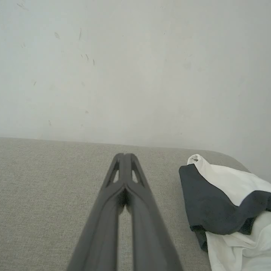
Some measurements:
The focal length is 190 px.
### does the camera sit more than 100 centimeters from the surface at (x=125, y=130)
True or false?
false

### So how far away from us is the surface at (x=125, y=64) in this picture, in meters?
0.521 meters

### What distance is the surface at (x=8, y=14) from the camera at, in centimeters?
45.0 centimeters

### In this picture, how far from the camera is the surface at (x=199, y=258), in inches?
9.4 inches

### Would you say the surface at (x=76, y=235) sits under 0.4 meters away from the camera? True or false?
true

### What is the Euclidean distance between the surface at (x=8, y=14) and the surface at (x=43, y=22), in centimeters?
9.1 centimeters

